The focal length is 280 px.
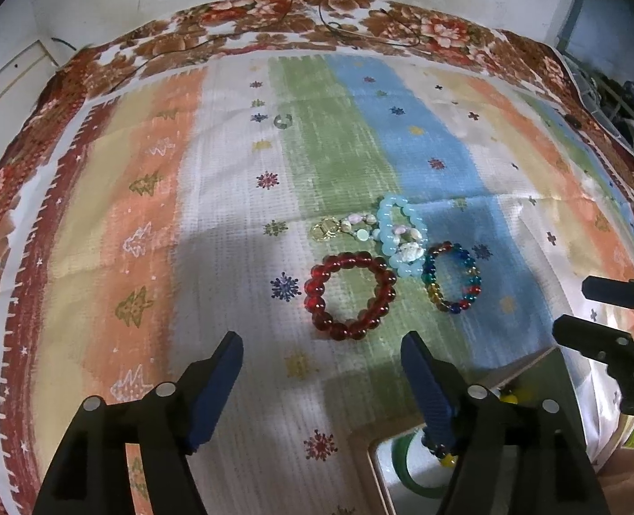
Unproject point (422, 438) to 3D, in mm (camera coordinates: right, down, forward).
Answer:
(75, 127, 154)

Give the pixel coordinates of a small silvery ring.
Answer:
(284, 121)

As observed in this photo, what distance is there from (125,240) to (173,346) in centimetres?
12.2

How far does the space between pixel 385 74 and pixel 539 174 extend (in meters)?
0.319

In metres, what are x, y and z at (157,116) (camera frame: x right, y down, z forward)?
(-0.237, -0.213, 0.323)

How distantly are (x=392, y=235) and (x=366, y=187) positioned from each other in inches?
2.53

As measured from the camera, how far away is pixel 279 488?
13.2cm

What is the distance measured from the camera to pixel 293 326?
19.4 cm

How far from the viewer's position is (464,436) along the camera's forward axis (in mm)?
57

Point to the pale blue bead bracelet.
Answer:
[388,235]

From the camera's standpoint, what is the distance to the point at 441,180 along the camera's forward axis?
279 mm

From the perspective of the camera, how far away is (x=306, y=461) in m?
0.145

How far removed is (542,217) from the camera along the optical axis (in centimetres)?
27.2

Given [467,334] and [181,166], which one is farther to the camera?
[181,166]

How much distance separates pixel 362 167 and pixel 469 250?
0.138m

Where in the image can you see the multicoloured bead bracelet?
[451,275]

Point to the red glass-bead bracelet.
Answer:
[349,294]

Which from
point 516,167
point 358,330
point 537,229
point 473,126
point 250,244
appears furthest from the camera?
point 473,126

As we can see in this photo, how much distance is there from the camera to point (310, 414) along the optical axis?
0.163 meters

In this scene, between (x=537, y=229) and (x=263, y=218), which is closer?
(x=263, y=218)

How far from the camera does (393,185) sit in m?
0.270
